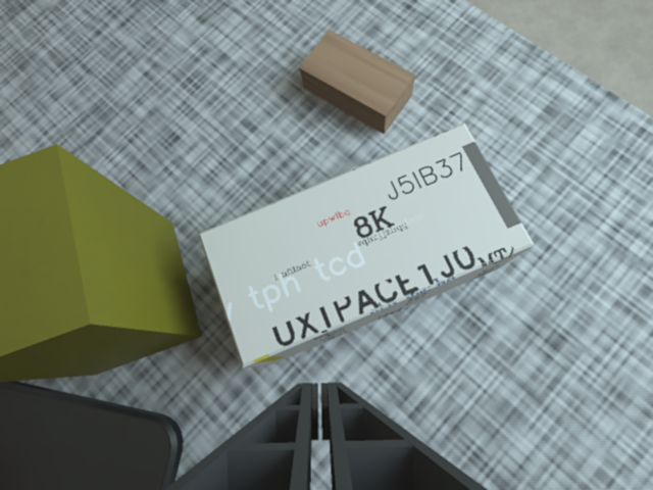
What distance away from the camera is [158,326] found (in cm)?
13.0

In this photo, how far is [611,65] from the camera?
3.721 feet

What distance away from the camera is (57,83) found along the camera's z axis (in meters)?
0.200

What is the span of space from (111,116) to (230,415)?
141mm

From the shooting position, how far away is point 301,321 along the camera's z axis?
0.123m

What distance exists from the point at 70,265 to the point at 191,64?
5.09 inches

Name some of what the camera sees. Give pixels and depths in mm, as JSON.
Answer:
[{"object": "block", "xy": [84, 273], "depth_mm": 102}, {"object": "box", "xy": [361, 247], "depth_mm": 127}]

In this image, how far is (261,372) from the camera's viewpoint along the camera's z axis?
15.8cm

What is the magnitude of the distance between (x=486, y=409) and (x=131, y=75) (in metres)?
0.207

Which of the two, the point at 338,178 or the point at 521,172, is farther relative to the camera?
the point at 521,172

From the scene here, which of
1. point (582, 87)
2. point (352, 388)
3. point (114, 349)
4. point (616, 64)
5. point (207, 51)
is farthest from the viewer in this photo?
point (616, 64)

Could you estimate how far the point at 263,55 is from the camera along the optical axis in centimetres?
19.3

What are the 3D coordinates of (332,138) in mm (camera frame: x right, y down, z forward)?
(2, -45, 179)

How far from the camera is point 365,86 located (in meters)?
0.168

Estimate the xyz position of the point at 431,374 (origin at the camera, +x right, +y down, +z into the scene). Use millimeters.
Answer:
(38, 46, 152)

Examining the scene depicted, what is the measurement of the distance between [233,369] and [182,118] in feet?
0.365

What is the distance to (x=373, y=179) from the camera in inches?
5.21

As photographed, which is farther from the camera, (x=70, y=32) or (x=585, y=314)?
(x=70, y=32)
